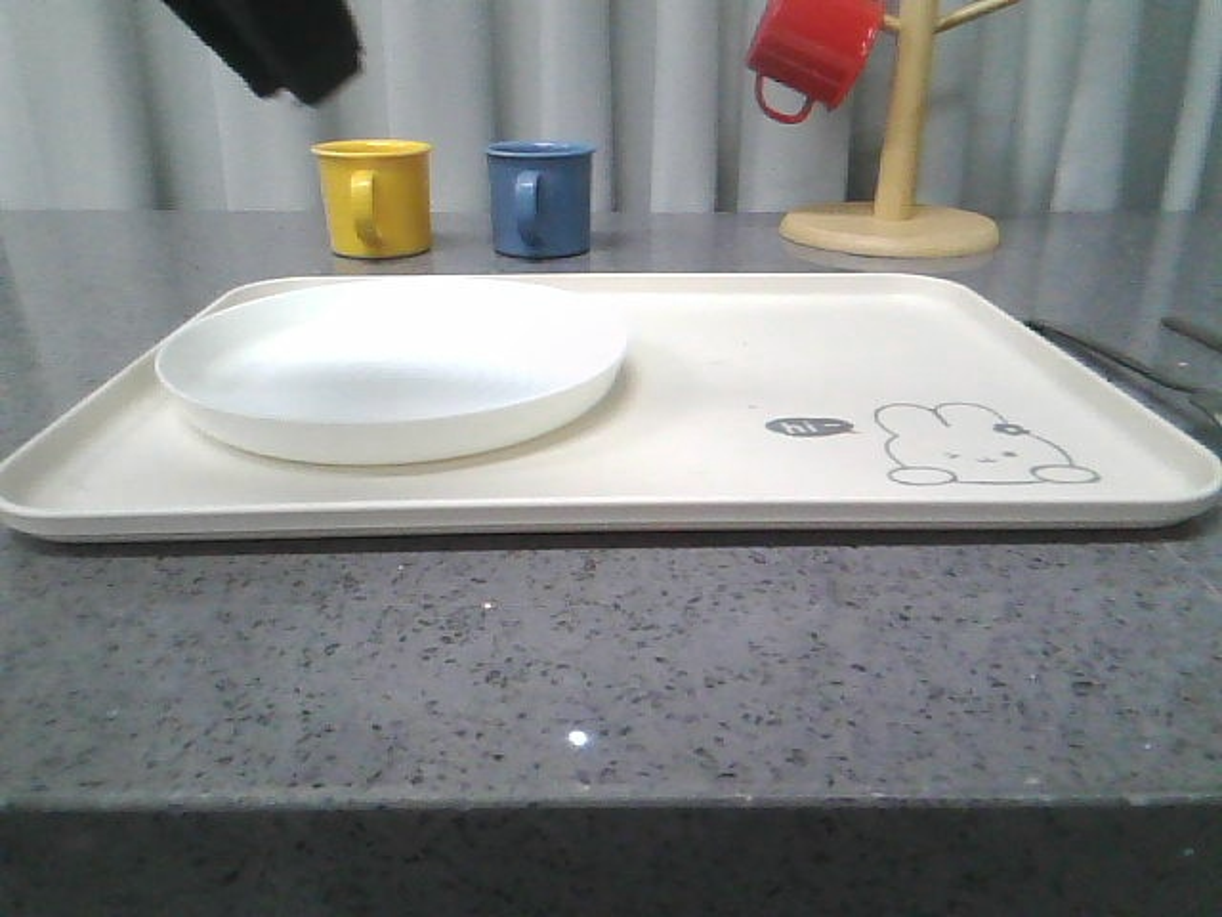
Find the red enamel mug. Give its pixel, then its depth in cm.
(816, 50), 61.0 cm
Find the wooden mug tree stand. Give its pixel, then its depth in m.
(896, 224), 0.667 m
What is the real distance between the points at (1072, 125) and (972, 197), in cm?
9.5
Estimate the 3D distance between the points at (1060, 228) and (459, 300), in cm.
55.8
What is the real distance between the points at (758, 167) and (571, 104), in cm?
16.2
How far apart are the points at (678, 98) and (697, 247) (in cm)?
11.8
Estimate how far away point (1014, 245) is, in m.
0.855
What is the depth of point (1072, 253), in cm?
78.3
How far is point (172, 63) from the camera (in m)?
0.801
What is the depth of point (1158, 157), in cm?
80.9
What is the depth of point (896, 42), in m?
0.630
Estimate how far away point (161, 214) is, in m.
0.794
